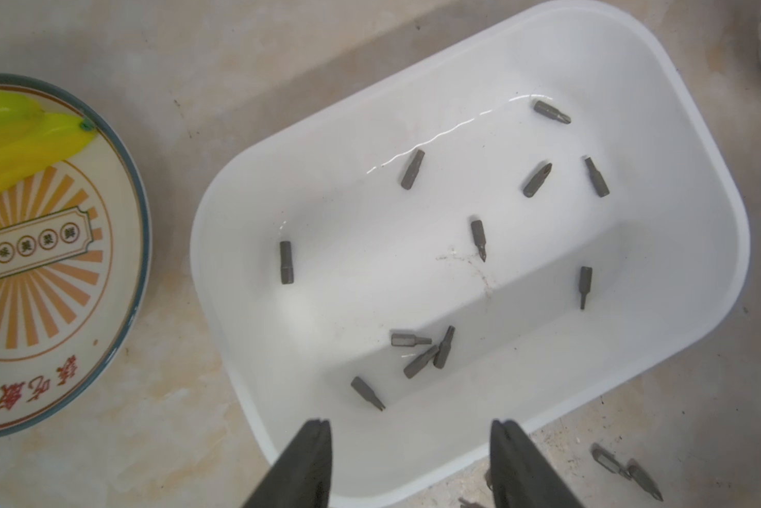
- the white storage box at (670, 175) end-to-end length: 233 mm
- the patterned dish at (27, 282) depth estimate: 211 mm
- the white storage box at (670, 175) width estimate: 160 mm
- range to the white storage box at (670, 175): 170 mm
